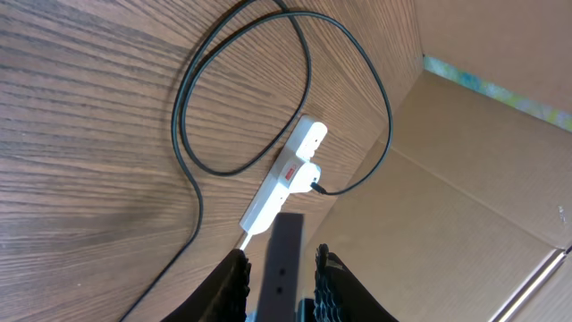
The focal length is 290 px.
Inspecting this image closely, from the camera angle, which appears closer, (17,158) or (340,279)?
(340,279)

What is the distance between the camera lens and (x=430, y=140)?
0.702m

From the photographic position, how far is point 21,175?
0.198 meters

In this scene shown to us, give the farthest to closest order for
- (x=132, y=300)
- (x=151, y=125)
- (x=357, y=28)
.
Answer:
(x=357, y=28)
(x=132, y=300)
(x=151, y=125)

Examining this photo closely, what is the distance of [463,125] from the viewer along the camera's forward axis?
67.2cm

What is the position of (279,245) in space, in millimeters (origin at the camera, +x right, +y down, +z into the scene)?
(-2, 20, 69)

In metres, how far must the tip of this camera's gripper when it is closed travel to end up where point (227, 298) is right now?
0.029

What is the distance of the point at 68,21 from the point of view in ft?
0.565

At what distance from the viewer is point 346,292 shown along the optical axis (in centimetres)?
6.6

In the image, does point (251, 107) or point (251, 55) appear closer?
point (251, 55)

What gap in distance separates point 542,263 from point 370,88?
0.498m

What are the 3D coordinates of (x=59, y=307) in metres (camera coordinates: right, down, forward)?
(-0.227, 0.145, 0.287)

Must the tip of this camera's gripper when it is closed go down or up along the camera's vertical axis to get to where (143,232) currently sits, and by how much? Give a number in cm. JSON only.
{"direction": "down", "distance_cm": 4.3}

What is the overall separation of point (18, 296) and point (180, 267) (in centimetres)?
18.3

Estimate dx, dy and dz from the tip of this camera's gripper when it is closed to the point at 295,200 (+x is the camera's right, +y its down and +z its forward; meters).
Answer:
(0.018, 0.045, 0.491)

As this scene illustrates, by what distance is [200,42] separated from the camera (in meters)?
0.243

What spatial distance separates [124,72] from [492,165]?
0.720 metres

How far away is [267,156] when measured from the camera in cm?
41.8

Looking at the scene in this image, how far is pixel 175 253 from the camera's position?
0.384 m

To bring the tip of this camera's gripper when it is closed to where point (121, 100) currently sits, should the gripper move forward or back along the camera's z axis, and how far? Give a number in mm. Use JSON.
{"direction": "forward", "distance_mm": 126}

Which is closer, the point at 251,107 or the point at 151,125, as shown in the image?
the point at 151,125

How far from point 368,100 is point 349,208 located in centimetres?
31.4

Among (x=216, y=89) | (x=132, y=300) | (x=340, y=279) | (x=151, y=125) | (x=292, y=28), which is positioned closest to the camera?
(x=340, y=279)

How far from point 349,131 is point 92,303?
0.494 metres

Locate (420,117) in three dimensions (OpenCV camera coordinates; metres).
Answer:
(0.331, -0.109, 0.717)

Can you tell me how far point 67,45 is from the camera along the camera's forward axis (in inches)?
7.00

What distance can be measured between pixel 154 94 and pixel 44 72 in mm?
73
